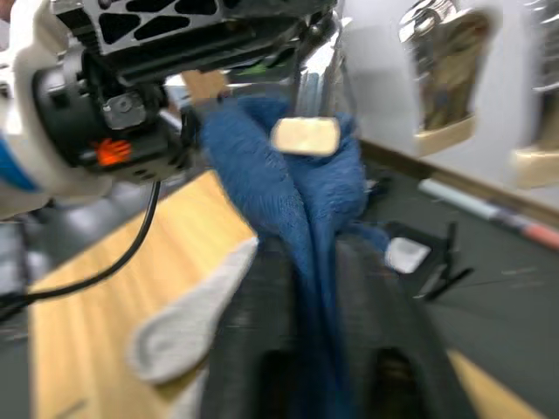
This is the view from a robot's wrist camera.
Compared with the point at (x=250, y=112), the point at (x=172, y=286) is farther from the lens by 27 cm.
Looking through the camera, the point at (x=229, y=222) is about 43 cm away.
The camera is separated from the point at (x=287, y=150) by 11 cm.
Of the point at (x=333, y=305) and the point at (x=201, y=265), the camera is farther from the point at (x=201, y=265).
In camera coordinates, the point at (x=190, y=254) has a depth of 41 cm.
